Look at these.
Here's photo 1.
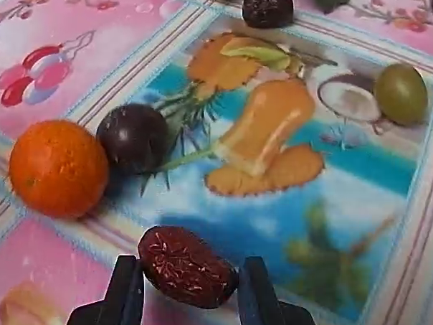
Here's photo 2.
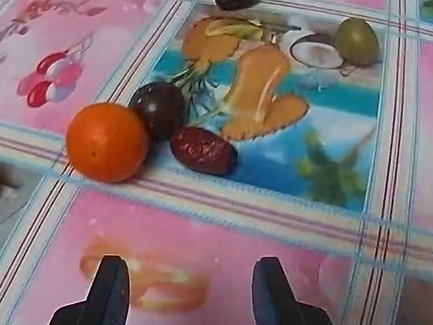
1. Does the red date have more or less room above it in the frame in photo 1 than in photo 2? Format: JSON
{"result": "more"}
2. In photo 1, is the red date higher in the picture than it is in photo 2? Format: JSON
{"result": "no"}
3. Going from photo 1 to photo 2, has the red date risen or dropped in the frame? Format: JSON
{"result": "risen"}
